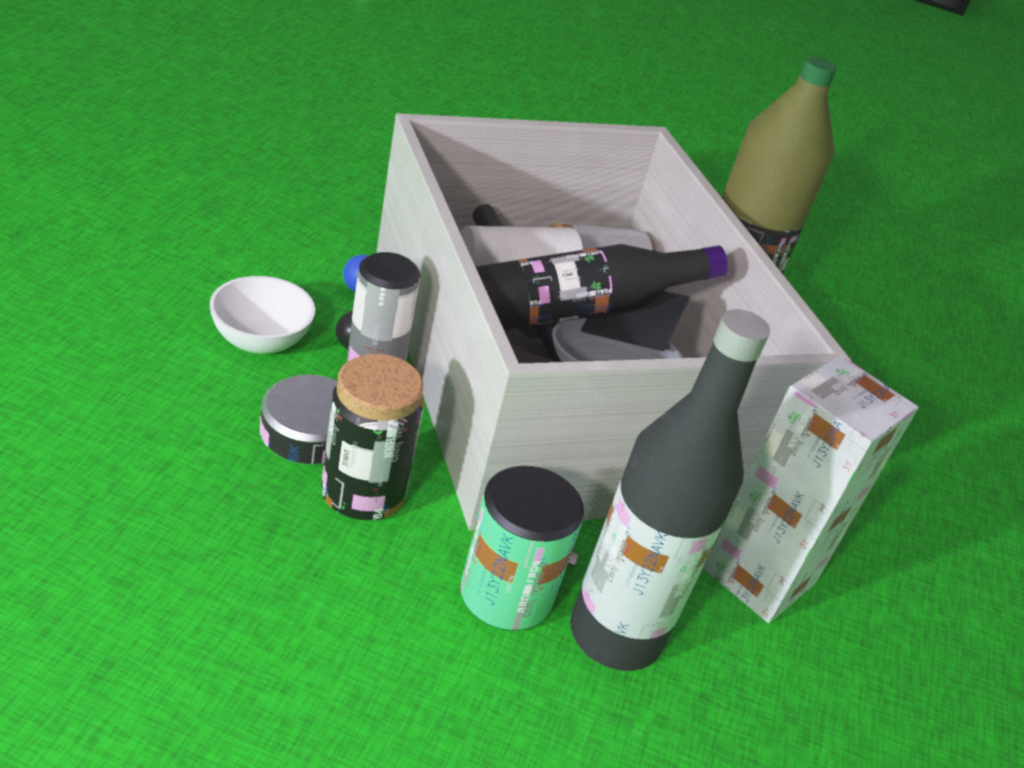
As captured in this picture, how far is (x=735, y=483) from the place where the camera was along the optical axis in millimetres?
691

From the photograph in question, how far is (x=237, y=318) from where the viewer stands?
101.3cm

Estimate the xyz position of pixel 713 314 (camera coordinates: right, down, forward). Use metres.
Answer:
(0.200, -0.069, 1.052)

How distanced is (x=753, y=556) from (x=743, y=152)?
0.415 m

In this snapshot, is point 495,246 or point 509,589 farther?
point 495,246

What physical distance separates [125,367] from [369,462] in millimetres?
279

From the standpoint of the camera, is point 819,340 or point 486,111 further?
point 486,111

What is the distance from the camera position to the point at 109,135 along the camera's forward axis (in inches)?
48.71

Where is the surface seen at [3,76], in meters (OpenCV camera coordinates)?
(-0.622, -0.376, 1.293)

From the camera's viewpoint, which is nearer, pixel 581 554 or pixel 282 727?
pixel 282 727

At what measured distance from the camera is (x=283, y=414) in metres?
0.885

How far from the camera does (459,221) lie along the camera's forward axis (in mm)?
1144

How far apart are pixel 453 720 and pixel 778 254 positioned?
0.588m

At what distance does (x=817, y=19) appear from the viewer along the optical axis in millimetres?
2107

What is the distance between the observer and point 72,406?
89.2 cm

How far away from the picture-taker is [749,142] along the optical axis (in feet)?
3.373

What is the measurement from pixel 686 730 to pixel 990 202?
45.03 inches
